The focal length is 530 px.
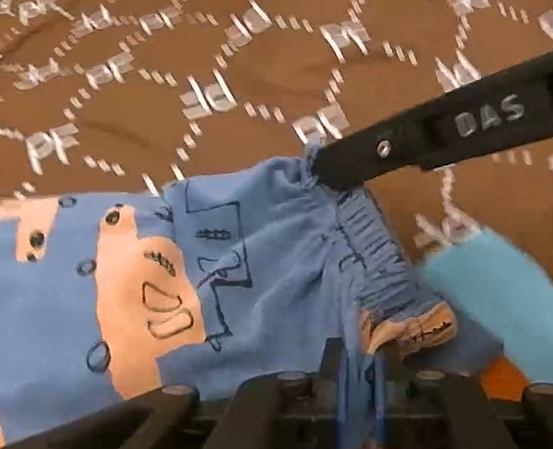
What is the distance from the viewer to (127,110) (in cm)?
30.5

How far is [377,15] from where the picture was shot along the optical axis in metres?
0.338

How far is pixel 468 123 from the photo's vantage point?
0.401 feet

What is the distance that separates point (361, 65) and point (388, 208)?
0.113 metres

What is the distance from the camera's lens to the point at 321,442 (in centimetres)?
9.4

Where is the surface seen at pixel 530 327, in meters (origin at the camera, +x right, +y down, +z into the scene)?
(0.100, 0.042, 0.188)

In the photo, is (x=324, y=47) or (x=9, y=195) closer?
(x=9, y=195)

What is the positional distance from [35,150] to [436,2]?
0.943 ft

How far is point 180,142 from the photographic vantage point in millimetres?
298

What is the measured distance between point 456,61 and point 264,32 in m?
0.129

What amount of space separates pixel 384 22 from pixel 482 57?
71mm

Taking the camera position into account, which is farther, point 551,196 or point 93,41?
point 93,41

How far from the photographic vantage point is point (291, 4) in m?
0.344

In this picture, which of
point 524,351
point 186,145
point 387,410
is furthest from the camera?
point 186,145

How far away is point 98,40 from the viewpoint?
0.367 metres

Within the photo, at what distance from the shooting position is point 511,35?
1.068 feet

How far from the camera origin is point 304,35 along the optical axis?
329 mm

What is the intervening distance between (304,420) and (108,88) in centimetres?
27.7

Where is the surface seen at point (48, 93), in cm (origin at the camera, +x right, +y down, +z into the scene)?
(-15.3, -8.4, 31.7)

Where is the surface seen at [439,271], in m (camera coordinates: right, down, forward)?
(0.069, 0.020, 0.215)

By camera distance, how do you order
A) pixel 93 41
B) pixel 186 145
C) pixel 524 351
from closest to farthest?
pixel 524 351
pixel 186 145
pixel 93 41

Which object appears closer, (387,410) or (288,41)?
(387,410)

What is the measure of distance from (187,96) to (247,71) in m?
0.041
